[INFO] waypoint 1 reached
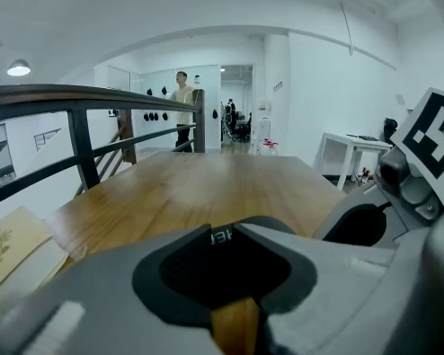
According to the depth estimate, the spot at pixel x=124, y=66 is 2.34 m from the camera.
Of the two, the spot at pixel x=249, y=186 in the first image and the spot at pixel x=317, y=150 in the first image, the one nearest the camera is the spot at pixel x=249, y=186 in the first image.
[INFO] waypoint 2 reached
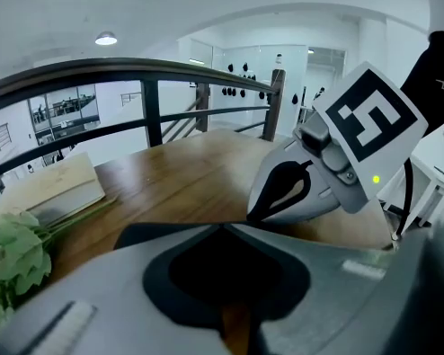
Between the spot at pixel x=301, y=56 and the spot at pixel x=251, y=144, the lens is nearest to the spot at pixel x=251, y=144.
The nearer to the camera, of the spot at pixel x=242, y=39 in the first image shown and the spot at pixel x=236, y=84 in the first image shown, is the spot at pixel x=242, y=39 in the first image shown.
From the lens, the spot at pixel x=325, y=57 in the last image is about 2.16 m away.
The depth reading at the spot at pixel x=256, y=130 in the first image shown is 2.70 m.
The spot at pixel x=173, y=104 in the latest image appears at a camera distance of 2.05 m.
